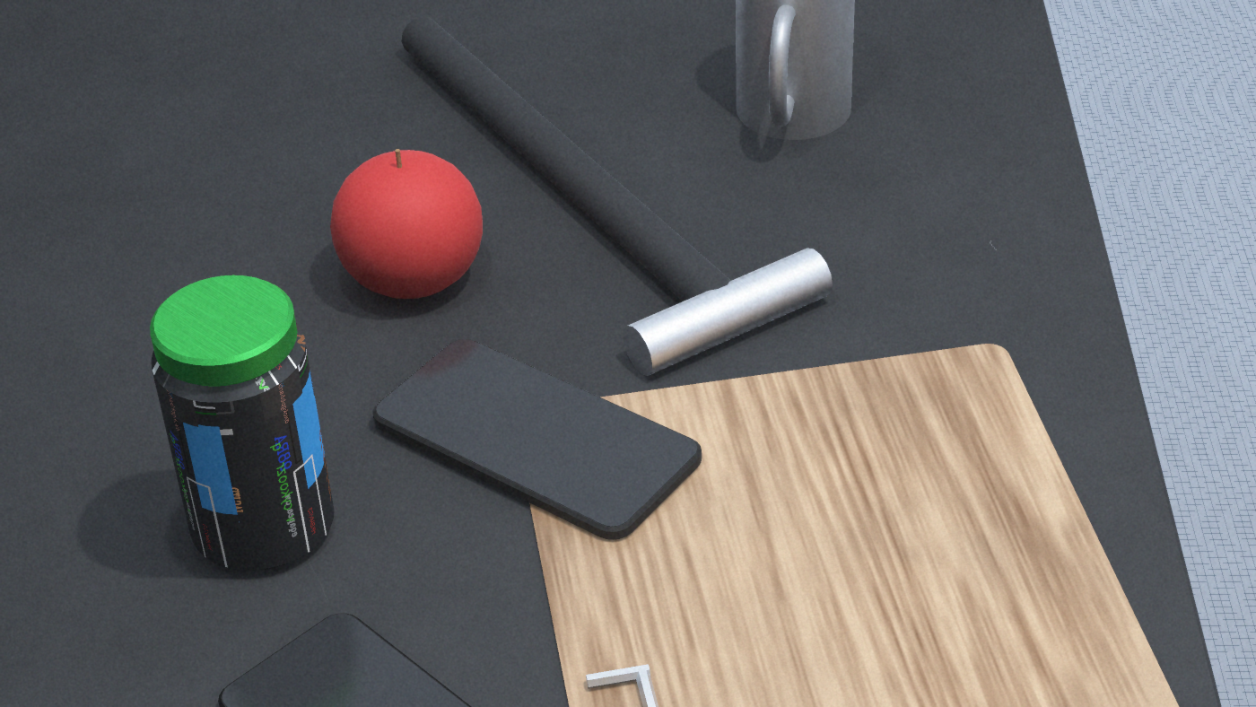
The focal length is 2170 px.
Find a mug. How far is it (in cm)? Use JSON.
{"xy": [794, 65], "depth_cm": 120.3}
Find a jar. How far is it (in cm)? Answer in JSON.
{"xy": [241, 422], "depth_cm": 92.0}
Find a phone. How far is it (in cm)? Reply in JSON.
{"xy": [539, 438], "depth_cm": 103.0}
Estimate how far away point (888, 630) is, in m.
0.938
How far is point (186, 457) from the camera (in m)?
0.941
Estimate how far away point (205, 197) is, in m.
1.212
